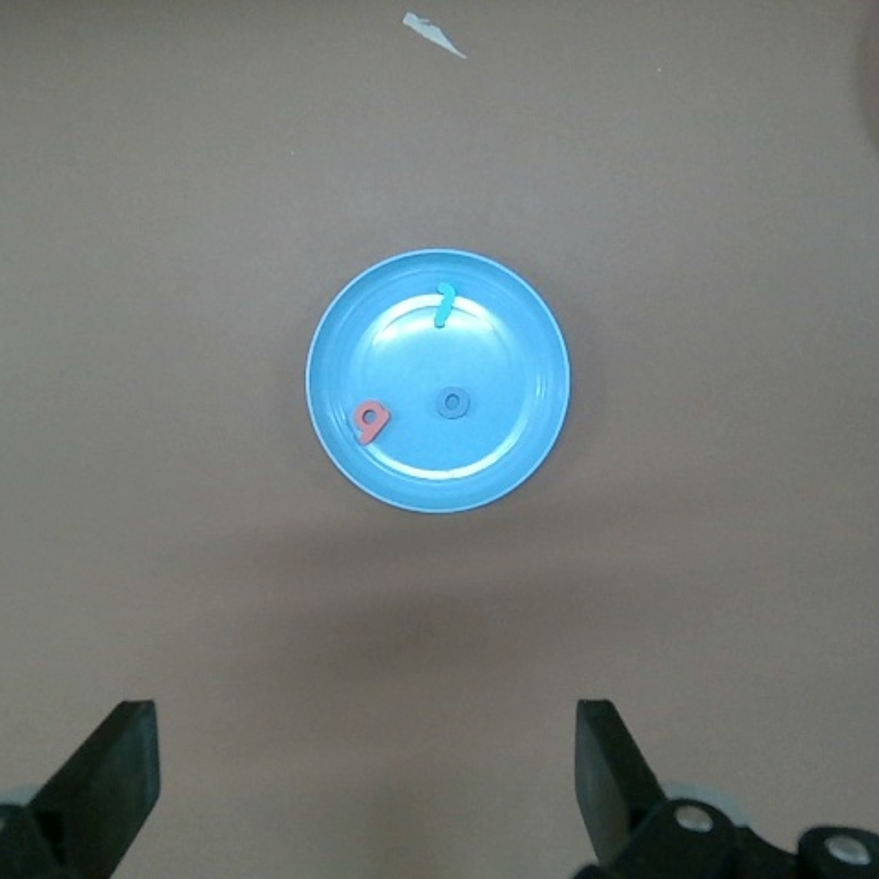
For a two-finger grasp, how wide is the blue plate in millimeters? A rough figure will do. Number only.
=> 198
